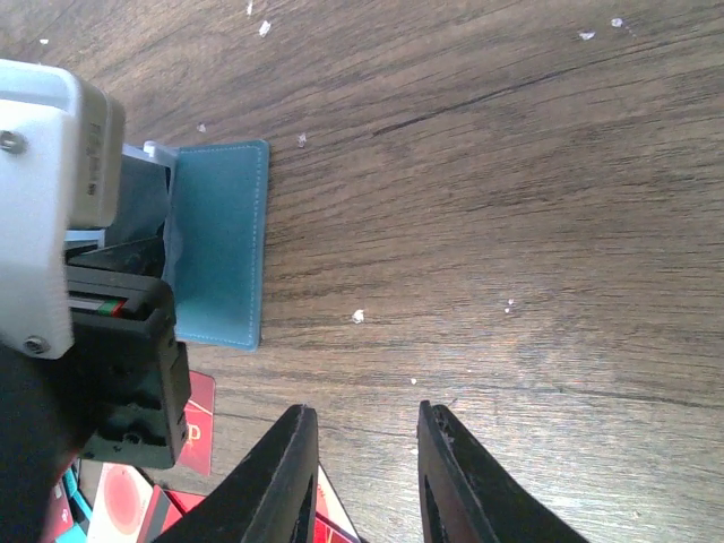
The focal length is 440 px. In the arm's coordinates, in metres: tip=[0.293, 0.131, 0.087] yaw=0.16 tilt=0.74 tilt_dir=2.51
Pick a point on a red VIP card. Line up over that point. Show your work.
Red VIP card: pixel (195, 457)
Spot straight below the gripper: (481, 379)
Error right in the picture ≈ -0.160 m
Error up in the picture ≈ -0.059 m
Picture right, in the arm's axes = (cos(yaw), sin(yaw)) = (cos(0.16), sin(0.16)) = (0.987, 0.159)
Picture up, in the arm's axes = (-sin(yaw), cos(yaw)) = (-0.159, 0.987)
Move = error right · picture right + error up · picture up = -0.160 · (0.987, 0.159) + (-0.059) · (-0.159, 0.987) = (-0.149, -0.084) m
Target = tip + move = (0.293, 0.131) + (-0.149, -0.084) = (0.144, 0.047) m
Distance to move = √((-0.149)² + (-0.084)²) = 0.171 m
Already lined up (within 0.02 m)? 0.171 ≥ 0.02, so no
